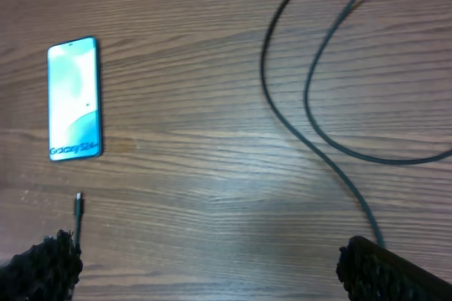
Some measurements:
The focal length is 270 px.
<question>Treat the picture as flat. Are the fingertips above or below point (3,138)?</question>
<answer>below</answer>
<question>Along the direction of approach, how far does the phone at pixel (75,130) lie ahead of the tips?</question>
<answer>24.8 cm</answer>
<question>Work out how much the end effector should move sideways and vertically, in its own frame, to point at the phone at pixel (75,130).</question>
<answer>17.8 cm left; 4.9 cm down</answer>
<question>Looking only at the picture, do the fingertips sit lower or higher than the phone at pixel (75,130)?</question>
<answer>lower</answer>
